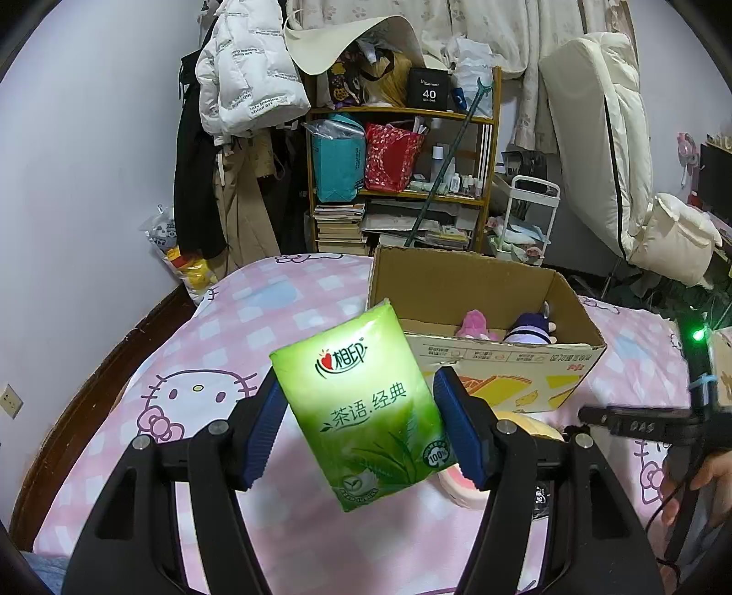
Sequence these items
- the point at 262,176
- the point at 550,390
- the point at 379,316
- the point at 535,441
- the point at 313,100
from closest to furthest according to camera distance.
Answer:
1. the point at 535,441
2. the point at 379,316
3. the point at 550,390
4. the point at 313,100
5. the point at 262,176

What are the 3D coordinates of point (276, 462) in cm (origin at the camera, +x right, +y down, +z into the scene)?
(-7.9, 15.1, 22.0)

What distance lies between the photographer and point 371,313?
4.11 inches

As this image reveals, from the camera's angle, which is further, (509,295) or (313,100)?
(313,100)

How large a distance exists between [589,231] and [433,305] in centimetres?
140.3

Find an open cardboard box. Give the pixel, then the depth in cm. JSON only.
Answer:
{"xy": [503, 366], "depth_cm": 21.5}

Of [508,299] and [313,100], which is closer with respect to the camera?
[508,299]

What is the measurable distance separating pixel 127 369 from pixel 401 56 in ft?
5.192

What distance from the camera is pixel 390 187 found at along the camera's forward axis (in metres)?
0.992

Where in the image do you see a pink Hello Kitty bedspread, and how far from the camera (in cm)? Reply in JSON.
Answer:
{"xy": [256, 330], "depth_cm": 37.4}

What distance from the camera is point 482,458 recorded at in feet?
0.210

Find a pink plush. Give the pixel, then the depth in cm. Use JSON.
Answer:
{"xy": [476, 321], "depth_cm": 32.1}

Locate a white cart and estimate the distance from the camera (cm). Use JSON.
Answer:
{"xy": [531, 215], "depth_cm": 103.8}

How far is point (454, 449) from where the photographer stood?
8.5cm

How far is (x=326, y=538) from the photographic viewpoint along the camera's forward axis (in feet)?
0.548

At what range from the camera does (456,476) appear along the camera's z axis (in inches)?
6.80

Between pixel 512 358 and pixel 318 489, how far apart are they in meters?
0.200

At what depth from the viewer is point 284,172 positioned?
106.8cm

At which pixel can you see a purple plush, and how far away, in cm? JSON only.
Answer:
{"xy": [531, 327], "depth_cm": 29.3}

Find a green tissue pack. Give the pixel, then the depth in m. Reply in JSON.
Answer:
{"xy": [366, 403], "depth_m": 0.095}

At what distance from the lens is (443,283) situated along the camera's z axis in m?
0.337

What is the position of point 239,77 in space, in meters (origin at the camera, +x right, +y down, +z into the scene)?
(-0.331, -0.594, 0.529)

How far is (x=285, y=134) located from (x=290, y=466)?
1.195 m
